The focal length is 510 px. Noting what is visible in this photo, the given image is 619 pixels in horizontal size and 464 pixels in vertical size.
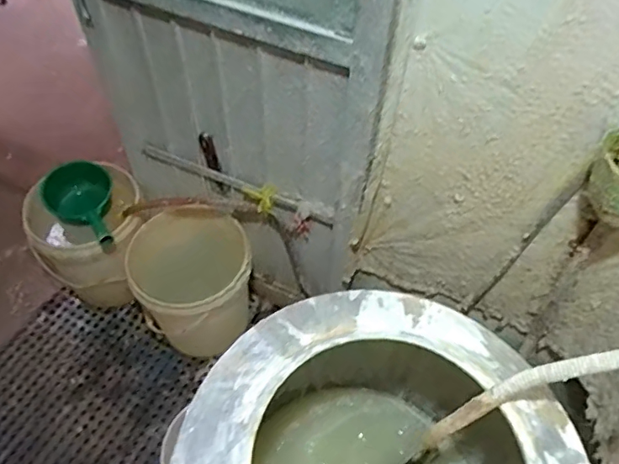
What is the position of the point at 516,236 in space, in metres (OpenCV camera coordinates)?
(0.430, 0.010, 1.067)

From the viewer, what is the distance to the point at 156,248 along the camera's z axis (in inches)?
57.41

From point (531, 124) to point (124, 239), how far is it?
3.561ft

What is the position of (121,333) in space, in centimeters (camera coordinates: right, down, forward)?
(-62.0, 33.4, 169.3)

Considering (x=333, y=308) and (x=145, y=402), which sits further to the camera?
(x=145, y=402)

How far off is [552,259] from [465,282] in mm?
228

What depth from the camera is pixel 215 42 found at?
1.00 metres

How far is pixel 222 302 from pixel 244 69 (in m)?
0.58

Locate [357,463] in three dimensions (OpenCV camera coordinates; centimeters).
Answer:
(8.2, 40.0, 88.9)

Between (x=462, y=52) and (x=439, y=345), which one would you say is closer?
(x=439, y=345)

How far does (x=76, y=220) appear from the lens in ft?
5.01

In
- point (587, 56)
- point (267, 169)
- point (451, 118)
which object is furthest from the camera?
point (267, 169)

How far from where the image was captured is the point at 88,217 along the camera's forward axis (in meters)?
1.54

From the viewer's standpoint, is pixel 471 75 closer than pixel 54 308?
Yes

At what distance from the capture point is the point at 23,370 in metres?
1.62

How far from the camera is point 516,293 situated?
1198 millimetres

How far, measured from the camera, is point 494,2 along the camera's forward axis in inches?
29.12

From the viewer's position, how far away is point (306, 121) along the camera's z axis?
41.96 inches

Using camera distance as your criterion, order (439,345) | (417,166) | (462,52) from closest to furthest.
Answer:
1. (439,345)
2. (462,52)
3. (417,166)

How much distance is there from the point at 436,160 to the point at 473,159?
2.97 inches

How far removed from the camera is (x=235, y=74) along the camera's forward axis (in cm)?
106.6

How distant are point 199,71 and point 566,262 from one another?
2.879 ft

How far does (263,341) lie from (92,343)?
121.7cm
